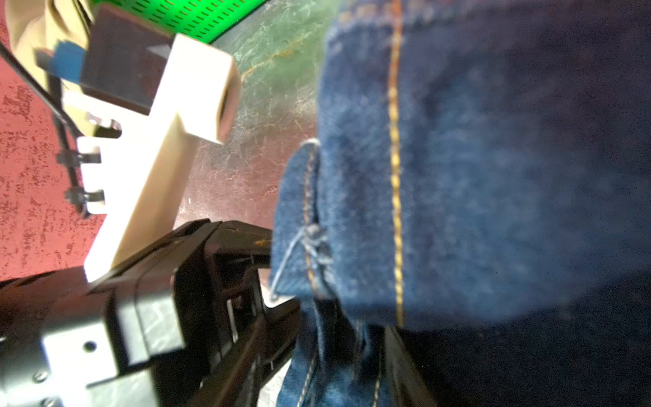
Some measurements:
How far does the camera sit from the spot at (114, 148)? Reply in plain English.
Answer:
The range from the camera to the spot at (114, 148) is 9.0 centimeters.
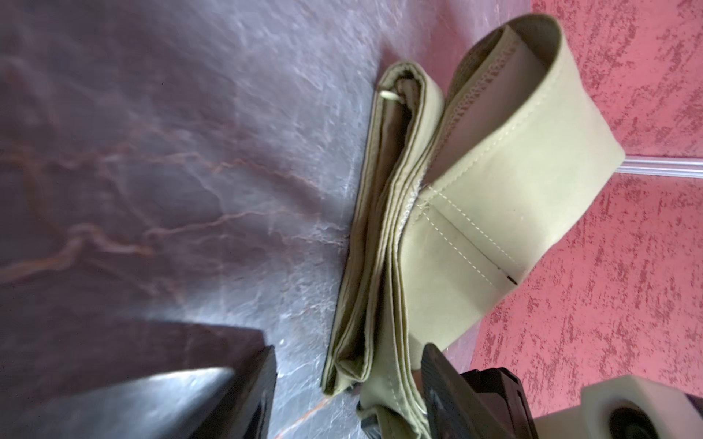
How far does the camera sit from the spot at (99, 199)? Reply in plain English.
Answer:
The range from the camera to the spot at (99, 199) is 5.3 centimeters.
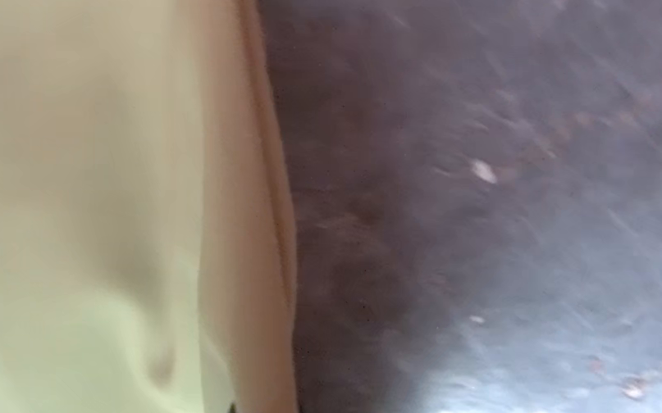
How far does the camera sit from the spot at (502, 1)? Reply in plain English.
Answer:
The range from the camera to the spot at (502, 1) is 16.1 centimeters.
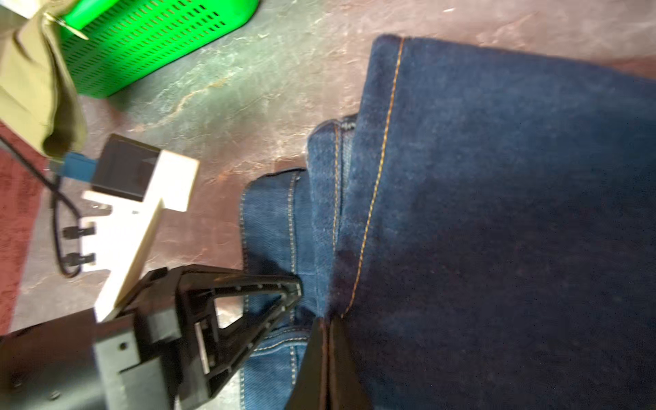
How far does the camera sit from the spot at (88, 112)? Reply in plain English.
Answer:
The range from the camera to the spot at (88, 112) is 35.3 centimeters.
